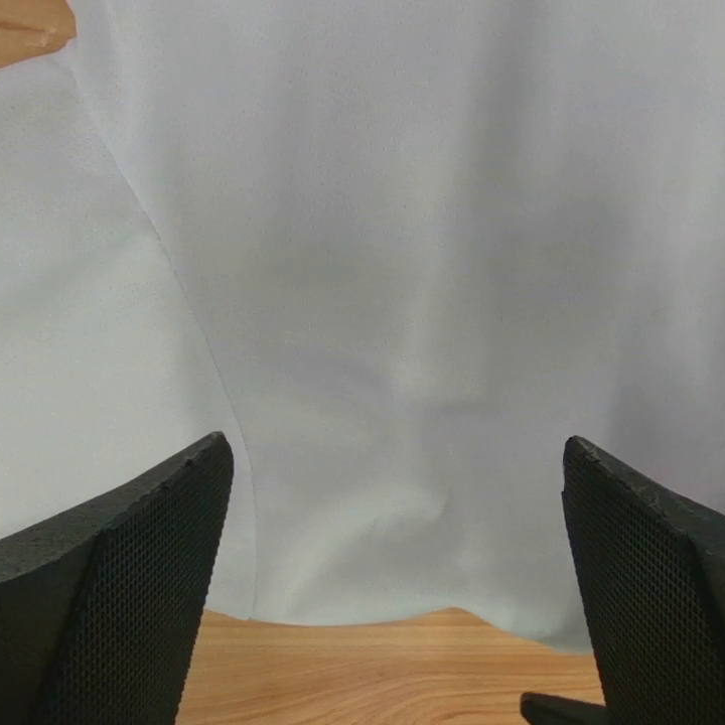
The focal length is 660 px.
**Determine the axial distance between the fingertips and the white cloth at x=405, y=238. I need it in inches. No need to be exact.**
3 in along the approach axis.

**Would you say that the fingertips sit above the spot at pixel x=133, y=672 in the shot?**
Yes.

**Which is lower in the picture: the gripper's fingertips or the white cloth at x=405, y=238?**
In the picture, the gripper's fingertips appear lower than the white cloth at x=405, y=238.

